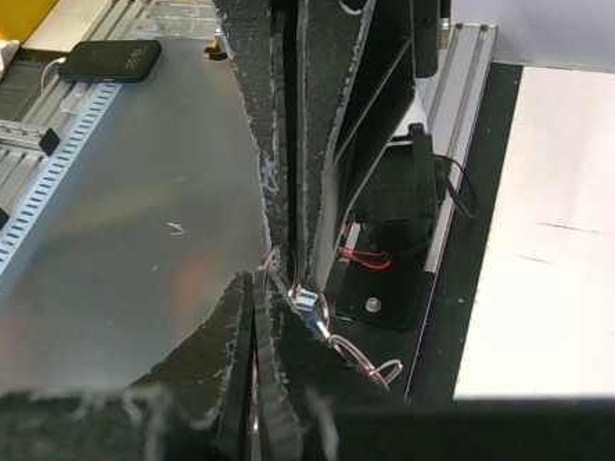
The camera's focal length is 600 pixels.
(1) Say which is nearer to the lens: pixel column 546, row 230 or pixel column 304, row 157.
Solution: Pixel column 304, row 157.
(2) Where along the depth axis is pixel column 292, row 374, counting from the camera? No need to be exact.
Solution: ~83mm.
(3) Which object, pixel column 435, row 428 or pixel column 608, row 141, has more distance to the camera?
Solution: Pixel column 608, row 141.
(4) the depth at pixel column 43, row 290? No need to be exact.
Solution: ~641mm.
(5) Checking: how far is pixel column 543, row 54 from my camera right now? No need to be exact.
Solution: ~738mm.
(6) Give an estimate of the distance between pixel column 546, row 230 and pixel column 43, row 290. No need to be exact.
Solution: ~523mm.
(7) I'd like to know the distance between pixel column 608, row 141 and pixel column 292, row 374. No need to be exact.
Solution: ~624mm.
